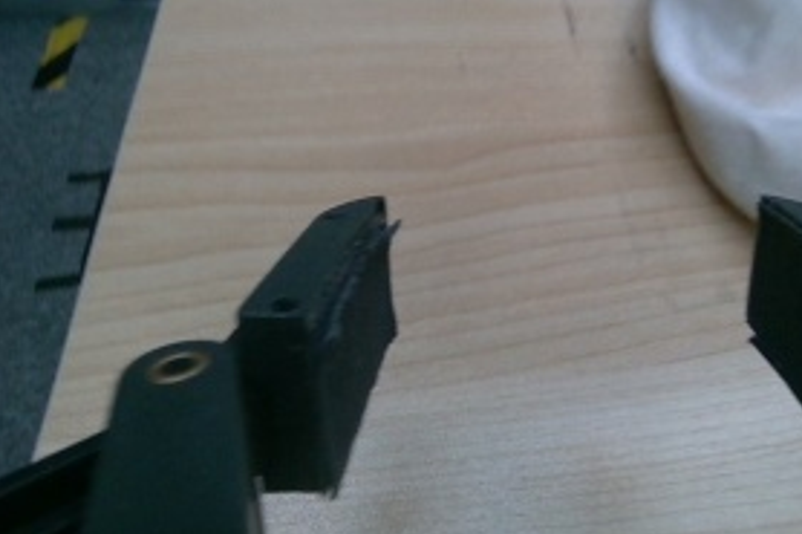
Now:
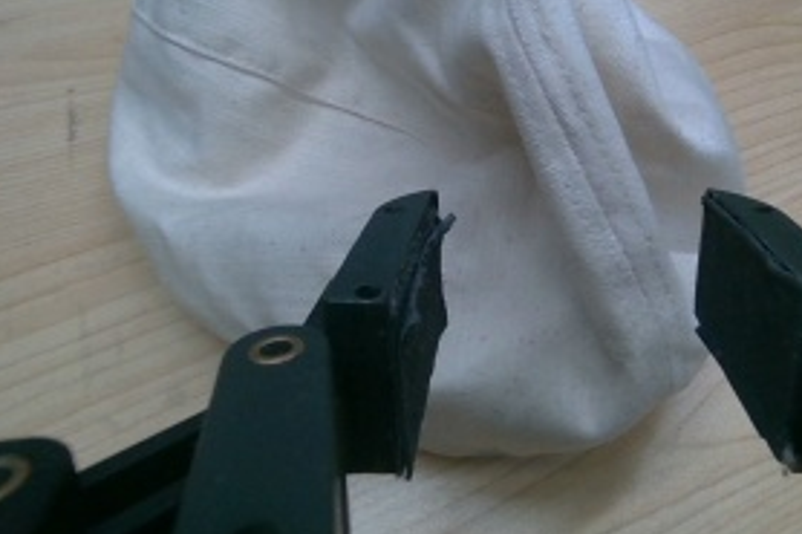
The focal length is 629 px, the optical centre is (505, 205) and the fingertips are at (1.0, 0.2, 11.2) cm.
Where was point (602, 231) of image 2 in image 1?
out of view
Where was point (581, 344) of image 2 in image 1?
out of view
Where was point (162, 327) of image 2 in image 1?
[700, 225]
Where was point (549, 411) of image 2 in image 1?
out of view
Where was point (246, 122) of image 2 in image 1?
[801, 49]
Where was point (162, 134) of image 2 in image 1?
[708, 43]
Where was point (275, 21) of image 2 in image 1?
out of view
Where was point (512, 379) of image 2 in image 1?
out of view
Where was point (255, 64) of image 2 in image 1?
out of view
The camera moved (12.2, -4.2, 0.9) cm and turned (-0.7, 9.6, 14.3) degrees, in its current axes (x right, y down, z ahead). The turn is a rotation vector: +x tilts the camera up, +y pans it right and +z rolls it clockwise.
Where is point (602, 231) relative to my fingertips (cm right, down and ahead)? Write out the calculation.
In image 1: out of view, so can't triangulate
Depth by eye ≈ 12.2 cm
Right of the camera = (x - centre x) · depth / focal length = (602 - 505) · 12.2 / 629 = 1.9 cm
Down from the camera = (y - centre y) · depth / focal length = (231 - 205) · 12.2 / 629 = 0.5 cm
From the fingertips = (right, down, depth) - fingertips = (1.9, 0.5, 12.2) - (1.0, 0.2, 11.2) = (0.9, 0.3, 1.0) cm
Between the fingers? maybe
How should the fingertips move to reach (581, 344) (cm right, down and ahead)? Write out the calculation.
In image 1: out of view, so can't triangulate
Depth by eye ≈ 13.4 cm
Right of the camera = (x - centre x) · depth / focal length = (581 - 505) · 13.4 / 629 = 1.6 cm
Down from the camera = (y - centre y) · depth / focal length = (344 - 205) · 13.4 / 629 = 3.0 cm
From the fingertips = (right, down, depth) - fingertips = (1.6, 3.0, 13.4) - (1.0, 0.2, 11.2) = (0.6, 2.8, 2.2) cm
Between the fingers? no
